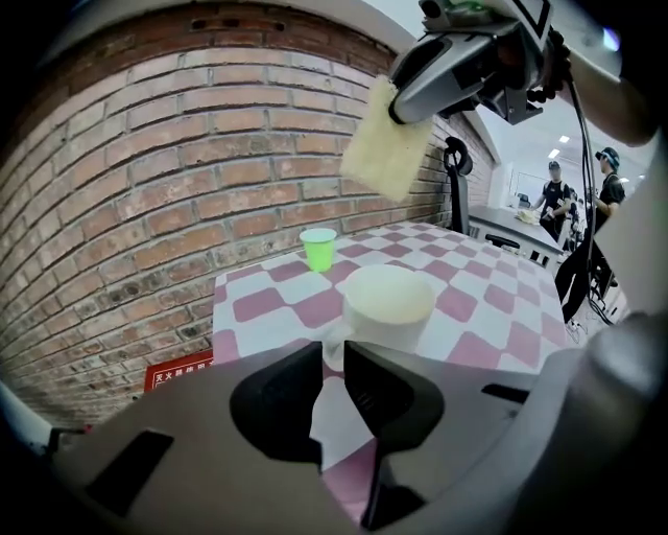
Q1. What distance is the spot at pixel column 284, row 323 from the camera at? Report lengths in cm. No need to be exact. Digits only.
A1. 22

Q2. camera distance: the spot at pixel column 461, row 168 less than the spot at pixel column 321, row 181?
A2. no

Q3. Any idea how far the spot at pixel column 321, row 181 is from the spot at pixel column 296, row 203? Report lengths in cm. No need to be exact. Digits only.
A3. 9

